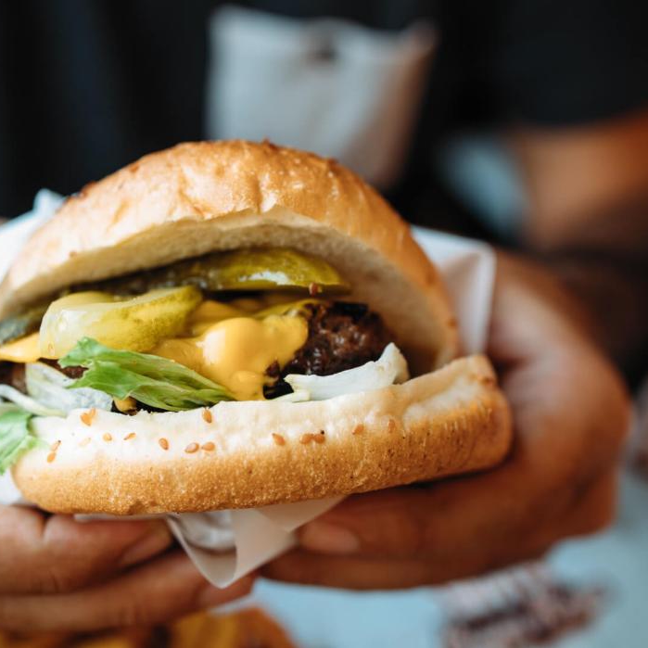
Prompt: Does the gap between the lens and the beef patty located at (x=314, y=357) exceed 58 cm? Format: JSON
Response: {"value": false}

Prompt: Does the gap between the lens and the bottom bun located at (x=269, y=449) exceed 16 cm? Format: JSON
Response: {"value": true}

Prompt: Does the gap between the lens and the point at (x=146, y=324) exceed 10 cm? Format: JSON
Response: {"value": true}

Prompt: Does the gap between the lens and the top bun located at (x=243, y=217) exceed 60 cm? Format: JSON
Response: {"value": false}

